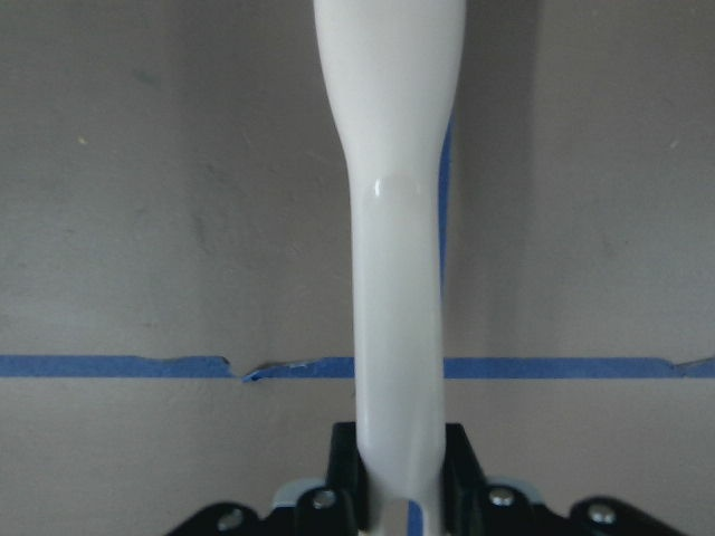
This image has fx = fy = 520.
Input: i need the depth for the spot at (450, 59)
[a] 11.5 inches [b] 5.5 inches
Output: [b]
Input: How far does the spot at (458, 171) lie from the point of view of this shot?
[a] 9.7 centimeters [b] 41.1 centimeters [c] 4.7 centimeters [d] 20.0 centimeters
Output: [d]
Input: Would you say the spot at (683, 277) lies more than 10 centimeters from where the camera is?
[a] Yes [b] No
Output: [a]
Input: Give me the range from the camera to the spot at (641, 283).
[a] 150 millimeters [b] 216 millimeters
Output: [b]
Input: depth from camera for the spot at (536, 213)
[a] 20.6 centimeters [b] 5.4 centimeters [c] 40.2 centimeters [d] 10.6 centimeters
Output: [a]
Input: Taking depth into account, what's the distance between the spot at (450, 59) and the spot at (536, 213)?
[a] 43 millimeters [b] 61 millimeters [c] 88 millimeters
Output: [c]
